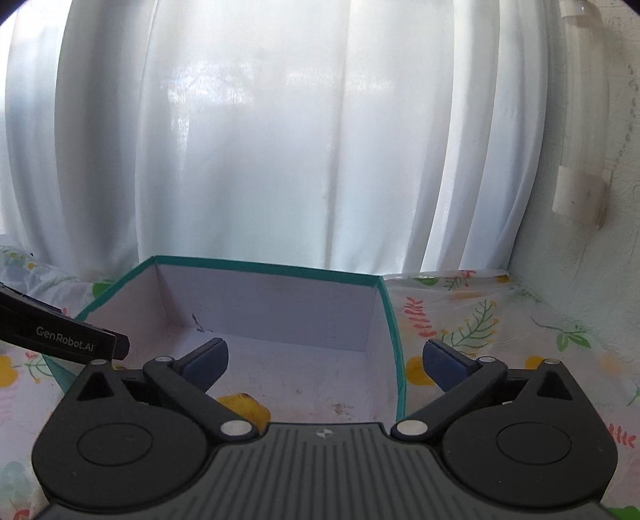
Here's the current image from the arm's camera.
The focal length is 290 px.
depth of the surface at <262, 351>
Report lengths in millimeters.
Maybe 358 mm.
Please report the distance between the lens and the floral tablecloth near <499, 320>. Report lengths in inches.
Estimated at 16.9 in.
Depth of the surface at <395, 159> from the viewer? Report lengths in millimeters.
Roughly 436 mm from the viewpoint.
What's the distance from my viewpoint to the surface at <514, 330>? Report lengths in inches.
About 16.0 in from the camera.
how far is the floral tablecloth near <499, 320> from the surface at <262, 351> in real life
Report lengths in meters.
About 0.376 m.
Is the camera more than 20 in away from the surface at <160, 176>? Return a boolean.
false
